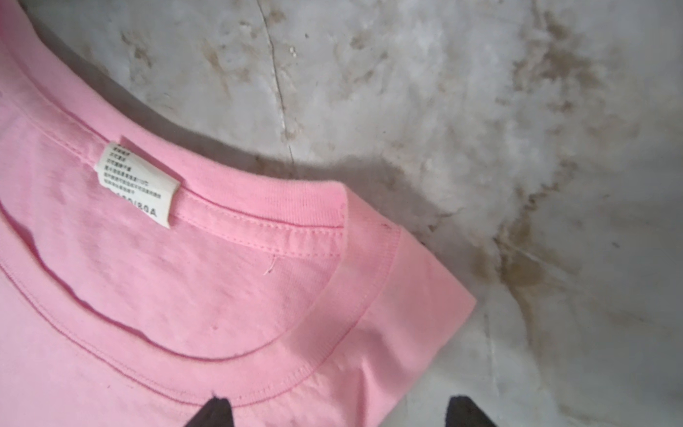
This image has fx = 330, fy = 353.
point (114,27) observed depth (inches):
5
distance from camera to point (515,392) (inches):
5
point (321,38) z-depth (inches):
4
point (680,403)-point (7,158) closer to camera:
point (680,403)
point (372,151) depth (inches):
5
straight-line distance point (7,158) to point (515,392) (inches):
9
